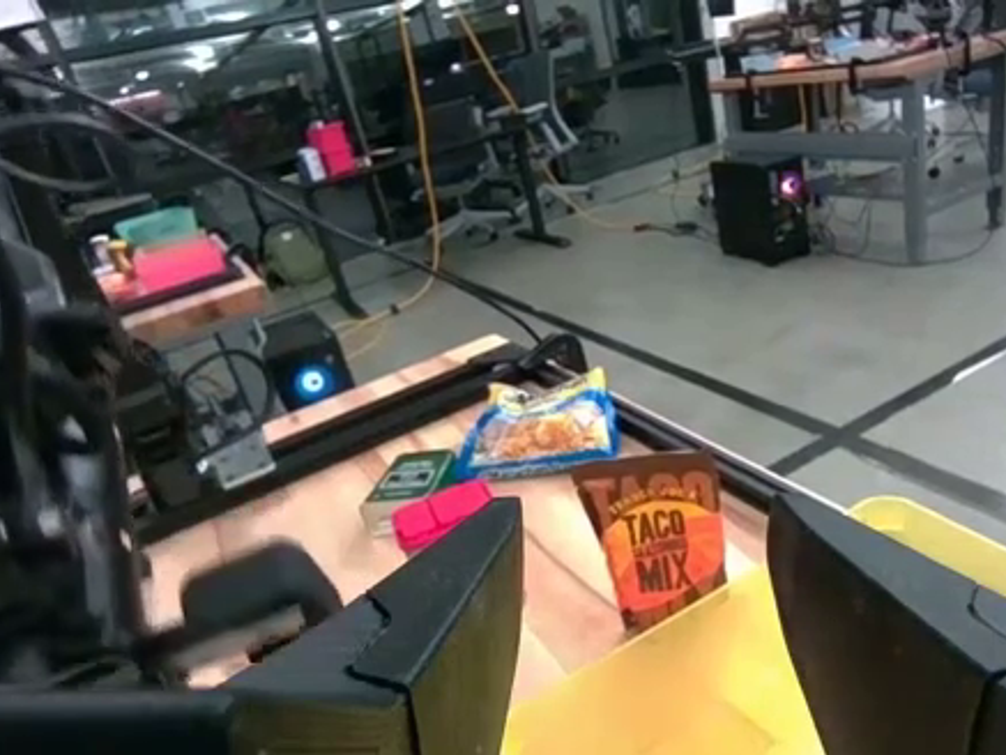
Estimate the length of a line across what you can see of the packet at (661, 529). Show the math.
Real size: about 6.8 cm
Edge pixels: (605, 550), (718, 510)
Apparent size = sqrt((718 - 605)^2 + (550 - 510)^2) = 120 px
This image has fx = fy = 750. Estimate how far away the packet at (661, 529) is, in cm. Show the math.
Distance from the camera = focal length * real size / apparent size = 750 * 6.8 / 120 = 42.5 cm
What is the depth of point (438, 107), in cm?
452.0
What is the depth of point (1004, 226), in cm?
342.8
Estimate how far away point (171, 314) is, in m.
1.52
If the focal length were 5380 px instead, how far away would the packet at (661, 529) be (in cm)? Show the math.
Distance from the camera = focal length * real size / apparent size = 5380 * 6.8 / 120 = 304.9 cm
